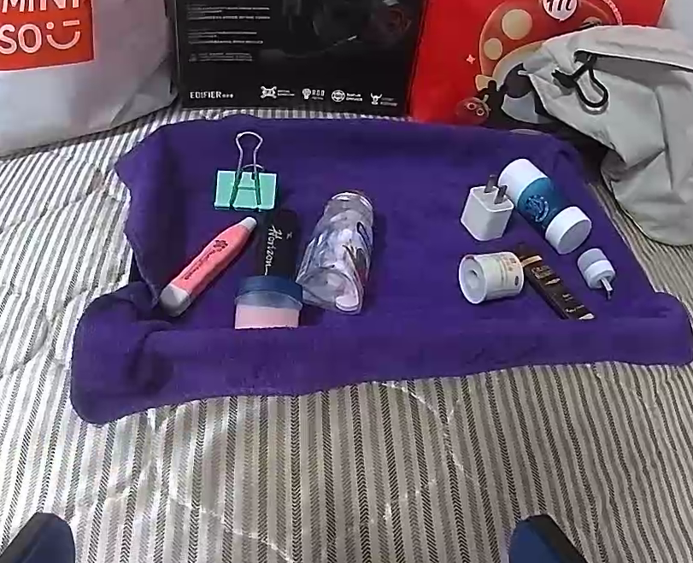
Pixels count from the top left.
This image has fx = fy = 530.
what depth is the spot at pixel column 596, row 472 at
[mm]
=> 261 mm
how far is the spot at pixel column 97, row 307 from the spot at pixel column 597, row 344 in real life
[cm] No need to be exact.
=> 28 cm
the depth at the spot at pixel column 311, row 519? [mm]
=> 225 mm
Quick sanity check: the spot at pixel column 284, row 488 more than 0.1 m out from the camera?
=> yep
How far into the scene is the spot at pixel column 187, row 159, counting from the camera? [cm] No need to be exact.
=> 37 cm
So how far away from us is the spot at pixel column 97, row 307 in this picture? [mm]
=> 234 mm
